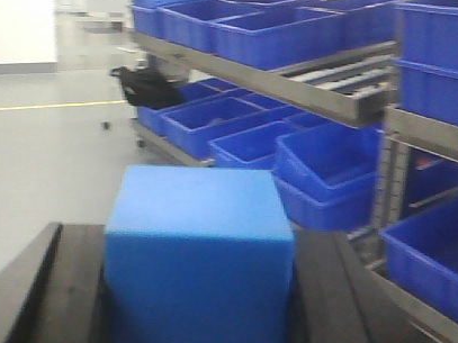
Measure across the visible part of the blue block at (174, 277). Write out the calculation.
True size ≈ 3.1 cm
Edges: (105, 275), (289, 281)
Size in pixels = √((289 - 105)² + (281 - 275)²) = 184 px
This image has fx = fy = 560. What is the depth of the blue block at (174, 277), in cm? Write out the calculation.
Distance from the camera = focal length · true size / size in pixels = 560 · 3.1 / 184 = 9.4 cm
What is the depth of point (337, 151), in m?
2.419
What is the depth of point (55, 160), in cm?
331.2
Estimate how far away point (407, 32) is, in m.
1.359
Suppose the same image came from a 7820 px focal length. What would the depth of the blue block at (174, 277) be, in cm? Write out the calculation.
Distance from the camera = focal length · true size / size in pixels = 7820 · 3.1 / 184 = 131.8 cm
